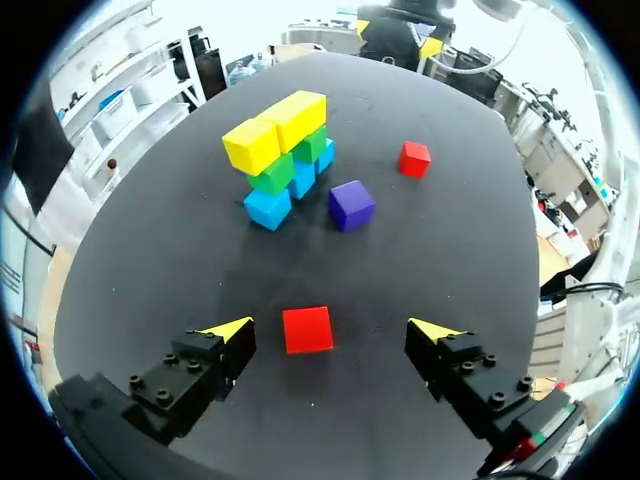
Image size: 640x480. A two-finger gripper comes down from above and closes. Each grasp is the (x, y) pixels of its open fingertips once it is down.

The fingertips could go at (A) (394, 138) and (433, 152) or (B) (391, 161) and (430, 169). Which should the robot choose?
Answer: B

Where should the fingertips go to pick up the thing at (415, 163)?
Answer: [[391, 160], [429, 168]]

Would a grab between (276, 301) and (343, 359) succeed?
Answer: Yes

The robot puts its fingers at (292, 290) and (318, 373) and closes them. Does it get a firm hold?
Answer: Yes

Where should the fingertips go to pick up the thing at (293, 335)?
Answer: [[275, 334], [343, 327]]

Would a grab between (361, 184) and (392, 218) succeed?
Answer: No

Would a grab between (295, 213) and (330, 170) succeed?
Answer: No

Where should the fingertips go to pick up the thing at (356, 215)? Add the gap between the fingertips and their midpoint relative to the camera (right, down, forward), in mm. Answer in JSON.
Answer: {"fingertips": [[318, 234], [378, 194]], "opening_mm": 77, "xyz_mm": [20, -30, 198]}

